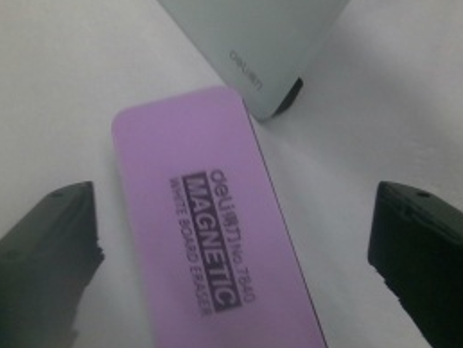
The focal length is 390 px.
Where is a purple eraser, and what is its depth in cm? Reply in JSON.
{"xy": [239, 341], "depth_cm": 11.7}
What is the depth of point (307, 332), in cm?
11.7
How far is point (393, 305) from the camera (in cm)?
14.4
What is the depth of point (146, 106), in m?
0.144
